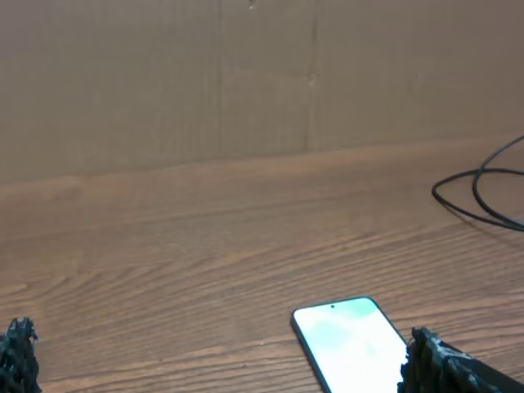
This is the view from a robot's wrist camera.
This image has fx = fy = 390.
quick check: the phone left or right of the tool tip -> right
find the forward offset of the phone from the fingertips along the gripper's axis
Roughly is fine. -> 0.16 m
